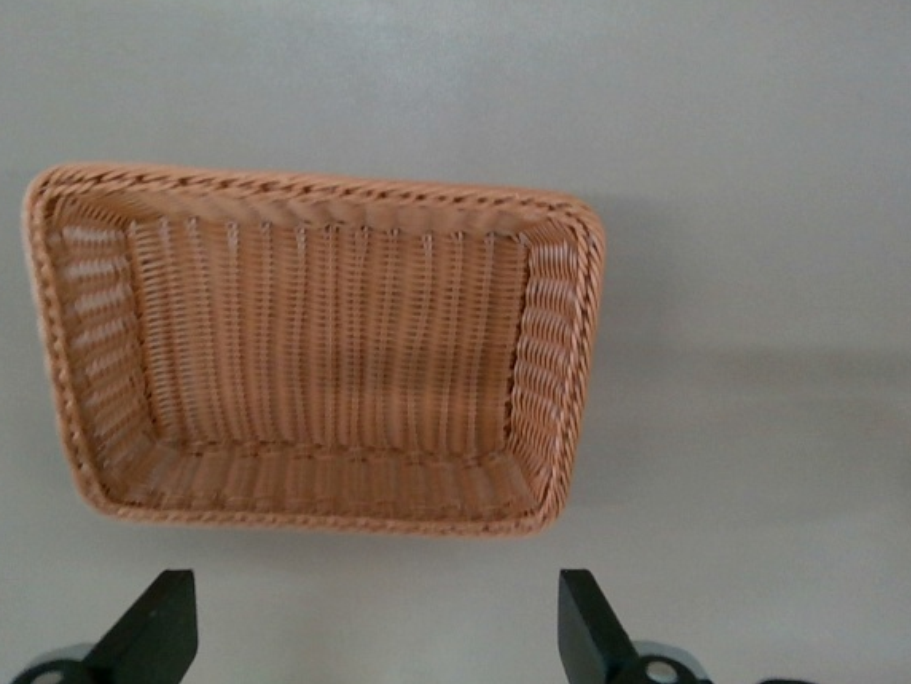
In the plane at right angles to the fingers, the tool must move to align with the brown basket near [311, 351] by 68 mm left and 36 mm up.
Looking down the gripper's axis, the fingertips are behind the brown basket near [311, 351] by 290 mm.
